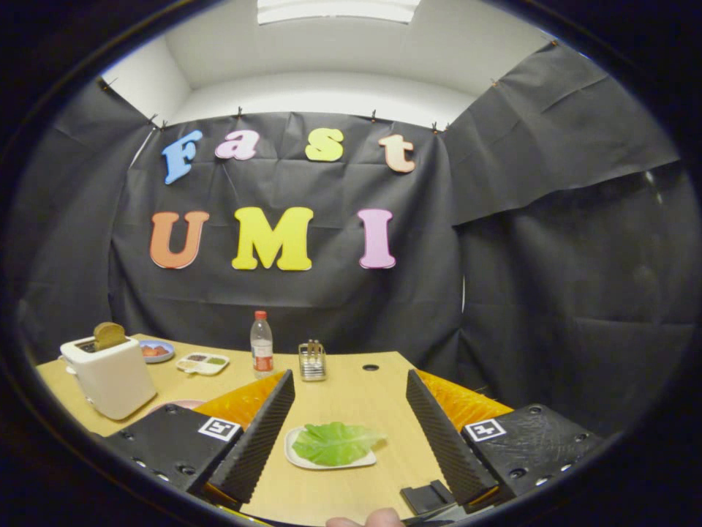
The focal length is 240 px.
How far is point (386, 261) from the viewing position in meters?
1.066

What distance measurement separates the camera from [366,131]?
114.7 cm

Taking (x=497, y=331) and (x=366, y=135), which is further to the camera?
(x=366, y=135)

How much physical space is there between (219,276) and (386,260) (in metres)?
0.763

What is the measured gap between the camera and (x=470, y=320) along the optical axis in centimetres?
91.5

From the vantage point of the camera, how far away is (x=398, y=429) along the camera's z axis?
345 millimetres

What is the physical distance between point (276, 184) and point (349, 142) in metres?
0.479

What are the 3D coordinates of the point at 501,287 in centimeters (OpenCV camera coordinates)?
(57.1, 10.2, 76.3)

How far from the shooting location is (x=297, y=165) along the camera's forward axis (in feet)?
3.472

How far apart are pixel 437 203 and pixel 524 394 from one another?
3.473ft

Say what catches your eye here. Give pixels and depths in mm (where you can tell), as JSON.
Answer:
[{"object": "blue dish", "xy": [157, 352]}, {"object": "black block", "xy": [426, 497]}, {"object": "small white tray", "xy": [300, 460]}, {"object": "table", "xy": [353, 399], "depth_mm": 494}, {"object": "pink plate", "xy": [181, 402]}, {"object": "white toaster", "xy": [110, 375]}]

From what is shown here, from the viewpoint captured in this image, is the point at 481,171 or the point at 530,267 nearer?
the point at 530,267

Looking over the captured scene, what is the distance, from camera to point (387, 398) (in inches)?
19.35

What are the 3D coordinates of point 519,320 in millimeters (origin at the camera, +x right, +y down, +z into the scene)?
(586, 226, 643)

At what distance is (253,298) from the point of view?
0.948 metres

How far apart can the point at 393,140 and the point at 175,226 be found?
126.3 centimetres

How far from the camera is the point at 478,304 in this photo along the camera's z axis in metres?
0.881

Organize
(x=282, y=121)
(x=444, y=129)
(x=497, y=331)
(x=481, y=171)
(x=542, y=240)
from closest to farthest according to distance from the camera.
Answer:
(x=542, y=240), (x=497, y=331), (x=481, y=171), (x=282, y=121), (x=444, y=129)
